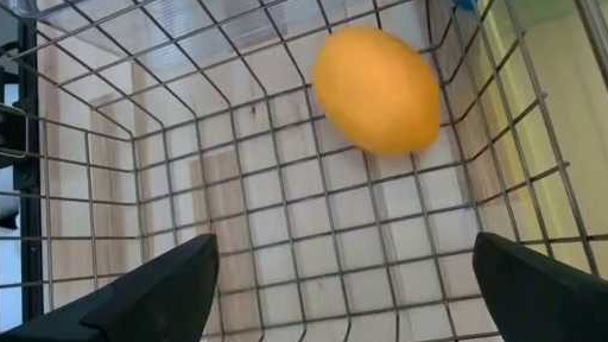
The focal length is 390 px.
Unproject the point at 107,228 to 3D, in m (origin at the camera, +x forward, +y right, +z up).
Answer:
(0.293, -0.150, -0.044)

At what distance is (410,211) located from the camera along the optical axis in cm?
23.1

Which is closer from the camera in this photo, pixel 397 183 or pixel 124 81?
pixel 397 183

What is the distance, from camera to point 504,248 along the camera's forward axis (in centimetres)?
9.1

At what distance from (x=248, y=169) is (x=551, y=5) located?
20.9 centimetres

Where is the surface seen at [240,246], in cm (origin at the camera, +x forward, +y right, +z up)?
(26.0, -4.3, -5.1)

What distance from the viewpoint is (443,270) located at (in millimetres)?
220

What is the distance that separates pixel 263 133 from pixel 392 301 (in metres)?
0.138

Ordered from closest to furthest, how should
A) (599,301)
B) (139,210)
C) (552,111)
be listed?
(599,301) → (552,111) → (139,210)

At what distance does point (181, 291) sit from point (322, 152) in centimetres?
18.1

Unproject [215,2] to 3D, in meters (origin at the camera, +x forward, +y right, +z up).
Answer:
(0.304, -0.069, 0.130)

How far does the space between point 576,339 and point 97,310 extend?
85mm

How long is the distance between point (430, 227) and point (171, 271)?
17.9cm

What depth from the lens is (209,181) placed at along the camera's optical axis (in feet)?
0.904

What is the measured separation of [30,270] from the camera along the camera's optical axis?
304 mm

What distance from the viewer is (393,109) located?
0.193 metres

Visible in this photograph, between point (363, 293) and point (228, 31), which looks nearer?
point (363, 293)

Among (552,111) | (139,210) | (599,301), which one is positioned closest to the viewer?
(599,301)

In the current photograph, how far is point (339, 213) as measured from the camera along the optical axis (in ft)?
0.801

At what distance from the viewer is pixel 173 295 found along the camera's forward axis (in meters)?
0.079

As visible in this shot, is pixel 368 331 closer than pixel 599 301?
No

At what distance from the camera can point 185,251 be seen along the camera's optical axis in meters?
0.092

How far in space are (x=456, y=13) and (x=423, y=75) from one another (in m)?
0.071
